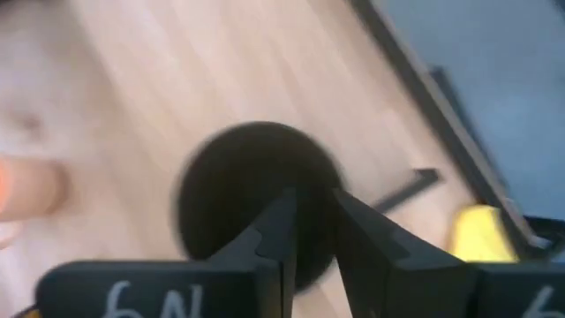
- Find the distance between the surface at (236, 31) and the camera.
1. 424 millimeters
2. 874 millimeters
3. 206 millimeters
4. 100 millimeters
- 1
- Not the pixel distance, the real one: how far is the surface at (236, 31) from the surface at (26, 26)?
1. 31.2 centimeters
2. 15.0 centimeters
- 1
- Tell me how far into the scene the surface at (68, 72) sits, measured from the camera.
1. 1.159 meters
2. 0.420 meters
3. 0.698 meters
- 2
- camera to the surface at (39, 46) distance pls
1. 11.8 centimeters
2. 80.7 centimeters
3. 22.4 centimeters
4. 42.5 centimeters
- 4
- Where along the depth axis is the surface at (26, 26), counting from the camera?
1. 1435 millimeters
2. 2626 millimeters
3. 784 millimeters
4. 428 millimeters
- 4
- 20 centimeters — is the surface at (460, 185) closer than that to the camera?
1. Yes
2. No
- 2
